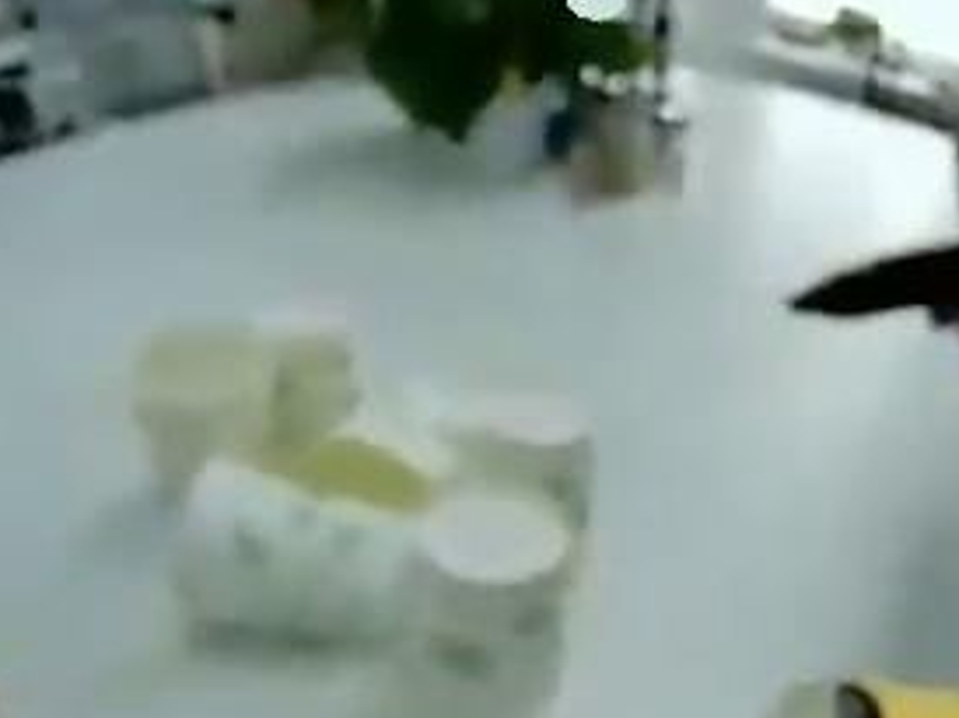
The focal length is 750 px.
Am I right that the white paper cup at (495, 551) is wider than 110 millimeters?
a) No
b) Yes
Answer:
a
